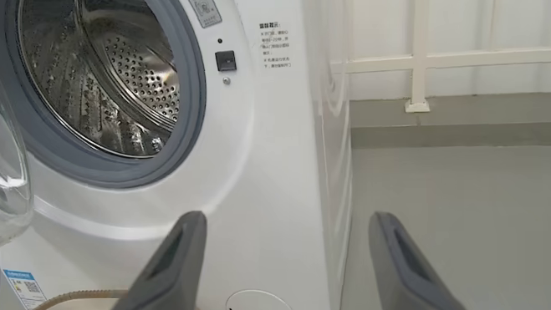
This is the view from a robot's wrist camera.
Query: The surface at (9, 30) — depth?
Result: 541 mm
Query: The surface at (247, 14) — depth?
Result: 403 mm
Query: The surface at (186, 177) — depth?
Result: 538 mm
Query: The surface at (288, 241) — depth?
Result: 525 mm
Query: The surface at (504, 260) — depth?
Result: 747 mm
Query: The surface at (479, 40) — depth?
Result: 1140 mm
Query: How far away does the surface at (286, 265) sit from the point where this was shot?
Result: 546 mm
